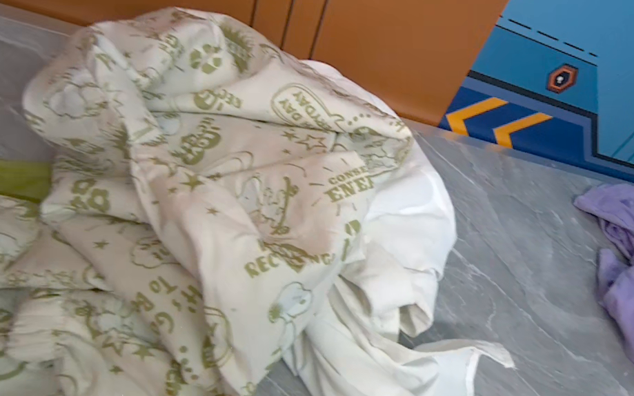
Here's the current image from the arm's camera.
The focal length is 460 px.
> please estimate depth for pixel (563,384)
43.6 cm
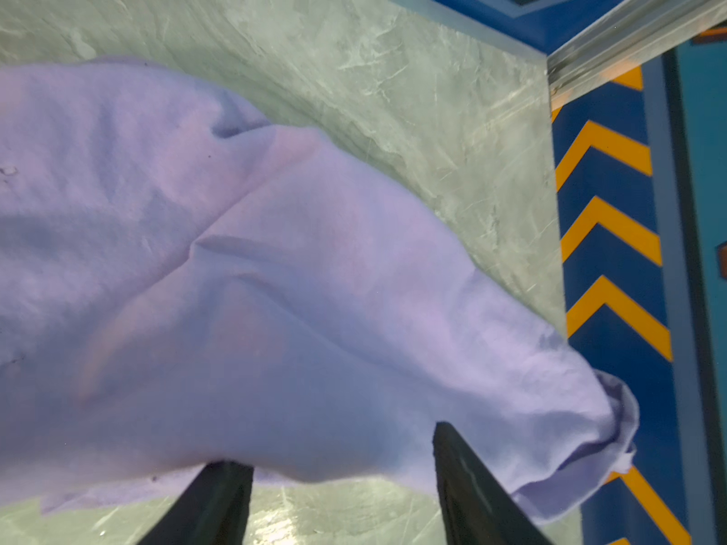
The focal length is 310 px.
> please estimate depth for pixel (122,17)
15.3 cm
